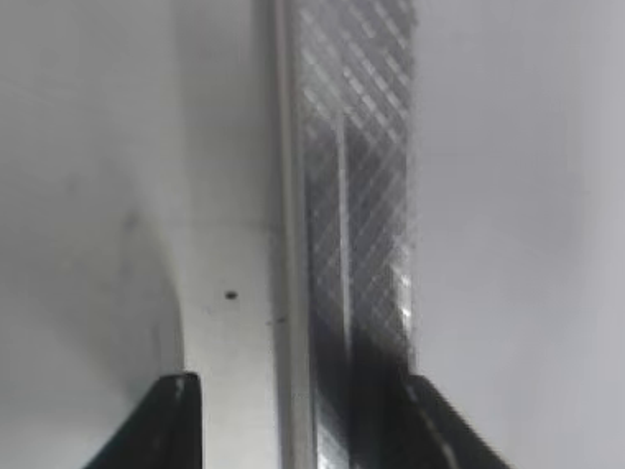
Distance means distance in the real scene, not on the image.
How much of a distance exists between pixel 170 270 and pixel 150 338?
11 mm

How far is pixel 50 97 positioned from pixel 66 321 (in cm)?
3.4

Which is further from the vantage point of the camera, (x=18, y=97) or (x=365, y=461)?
(x=365, y=461)

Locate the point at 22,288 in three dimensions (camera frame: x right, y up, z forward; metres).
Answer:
(-0.044, -0.008, 0.120)

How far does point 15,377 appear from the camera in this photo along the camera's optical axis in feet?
0.405

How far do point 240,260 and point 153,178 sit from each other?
19mm

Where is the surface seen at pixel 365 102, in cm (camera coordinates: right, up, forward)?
(0.8, 1.9, 11.9)

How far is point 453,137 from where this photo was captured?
0.129 metres

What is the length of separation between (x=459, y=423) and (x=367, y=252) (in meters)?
0.033

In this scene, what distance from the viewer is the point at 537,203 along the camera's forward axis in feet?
0.440

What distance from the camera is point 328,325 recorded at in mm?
126

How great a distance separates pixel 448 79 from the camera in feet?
0.413

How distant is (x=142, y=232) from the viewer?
0.122m

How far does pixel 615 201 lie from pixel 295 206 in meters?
0.054

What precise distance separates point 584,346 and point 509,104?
45 mm

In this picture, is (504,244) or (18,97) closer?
(18,97)

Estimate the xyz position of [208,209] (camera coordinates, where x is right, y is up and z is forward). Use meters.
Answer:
(-0.016, 0.004, 0.123)

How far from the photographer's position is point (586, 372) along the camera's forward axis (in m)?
0.145

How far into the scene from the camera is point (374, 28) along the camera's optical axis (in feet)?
0.381

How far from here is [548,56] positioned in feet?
0.419
